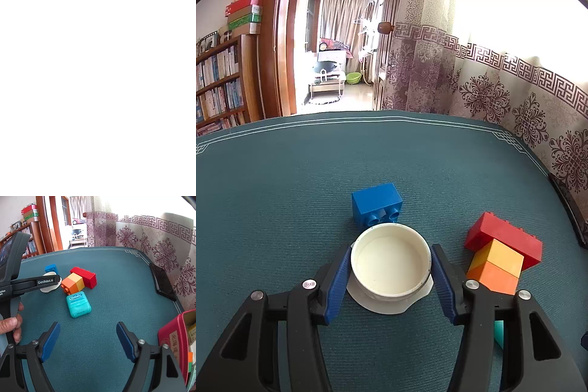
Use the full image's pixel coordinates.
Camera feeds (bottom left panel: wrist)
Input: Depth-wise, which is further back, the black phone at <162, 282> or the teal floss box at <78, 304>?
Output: black phone
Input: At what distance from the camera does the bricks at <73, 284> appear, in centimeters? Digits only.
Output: 18.3
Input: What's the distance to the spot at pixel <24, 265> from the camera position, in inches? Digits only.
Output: 13.9
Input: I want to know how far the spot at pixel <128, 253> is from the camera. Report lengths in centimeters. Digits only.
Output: 38.2
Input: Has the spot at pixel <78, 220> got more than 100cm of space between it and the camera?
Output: yes
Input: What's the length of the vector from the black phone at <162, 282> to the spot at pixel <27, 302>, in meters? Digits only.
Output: 0.384
